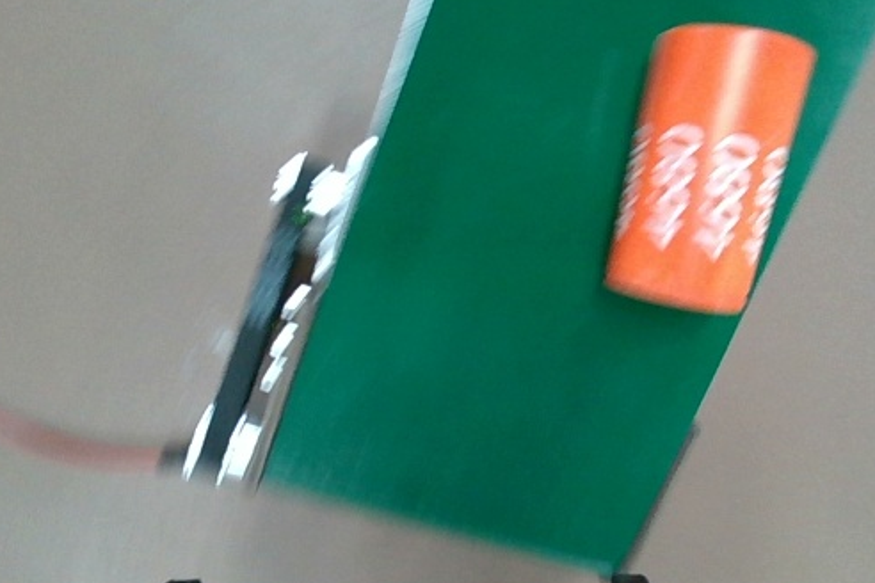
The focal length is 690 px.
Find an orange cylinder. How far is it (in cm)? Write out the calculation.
Pixel: (724, 95)
Edges: (672, 304), (741, 27)
Apparent span = √((741 - 672)² + (304 - 27)²) = 285 px
True span ≈ 8.6 cm
Distance from the camera = focal length × true span / apparent span = 690 × 8.6 / 285 = 20.8 cm
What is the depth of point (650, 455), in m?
0.270
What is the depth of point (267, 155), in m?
0.294
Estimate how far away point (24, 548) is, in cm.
33.0
